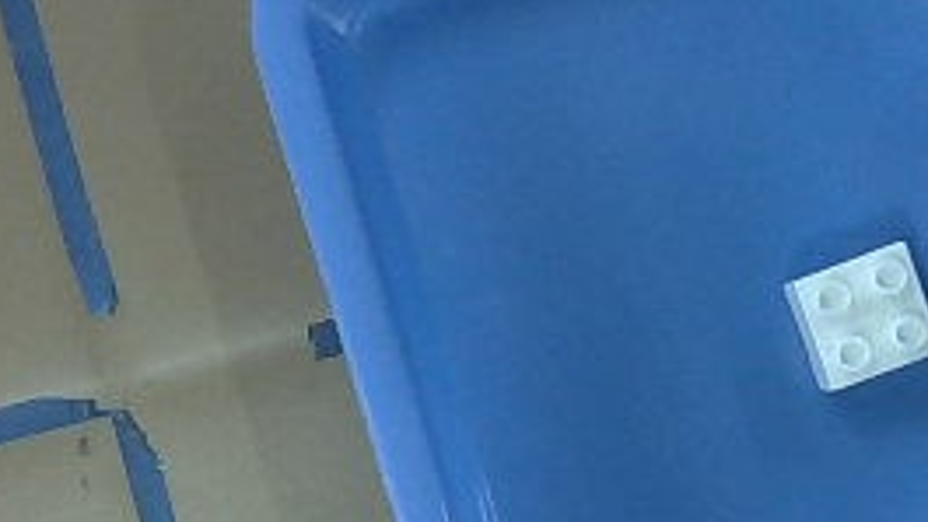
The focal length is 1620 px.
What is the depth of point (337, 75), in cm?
44.6
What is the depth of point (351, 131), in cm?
44.9
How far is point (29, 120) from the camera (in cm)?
46.3
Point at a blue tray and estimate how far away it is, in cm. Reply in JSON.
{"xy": [618, 68], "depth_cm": 45.8}
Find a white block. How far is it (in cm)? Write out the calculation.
Position in the image: (866, 313)
Opposite edges: (804, 339), (923, 296)
Size in pixels = √((923 − 804)² + (339 − 296)²) = 127 px
Real size ≈ 3.4 cm
Distance = focal length × real size / size in pixels = 1620 × 3.4 / 127 = 43.4 cm
